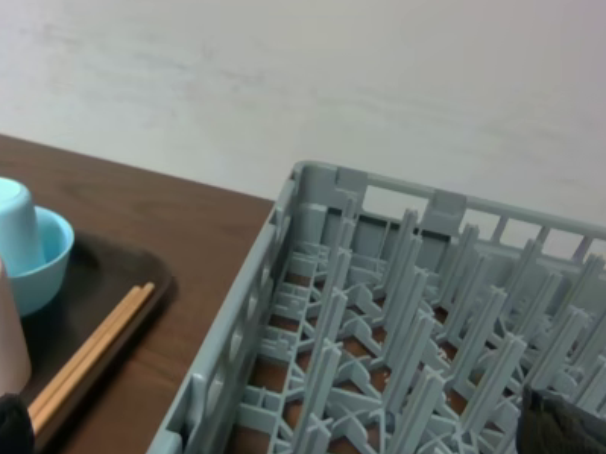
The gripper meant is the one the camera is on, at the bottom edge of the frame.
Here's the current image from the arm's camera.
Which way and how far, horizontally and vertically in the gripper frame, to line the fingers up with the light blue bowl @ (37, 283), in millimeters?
Move the gripper 158 mm left and 86 mm down.
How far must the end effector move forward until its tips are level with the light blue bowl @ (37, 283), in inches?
8.9 in or so.
